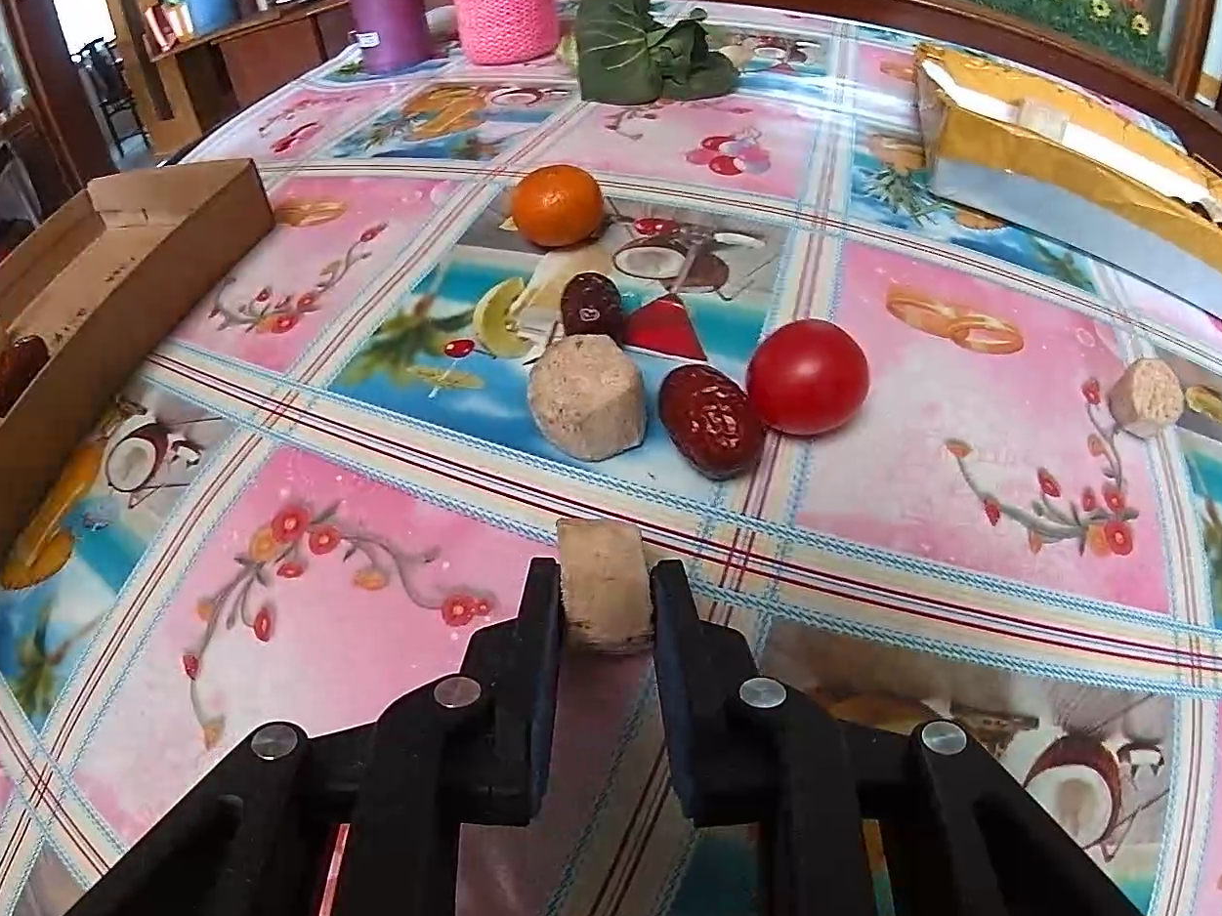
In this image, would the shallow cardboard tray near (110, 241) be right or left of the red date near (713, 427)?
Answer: left
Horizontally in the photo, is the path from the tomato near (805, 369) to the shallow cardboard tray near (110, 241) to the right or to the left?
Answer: left
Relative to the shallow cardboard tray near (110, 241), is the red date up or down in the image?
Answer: down
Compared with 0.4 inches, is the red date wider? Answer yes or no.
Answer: yes
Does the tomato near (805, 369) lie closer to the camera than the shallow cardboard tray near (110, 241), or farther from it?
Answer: closer
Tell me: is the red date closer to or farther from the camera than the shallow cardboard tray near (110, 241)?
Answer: closer
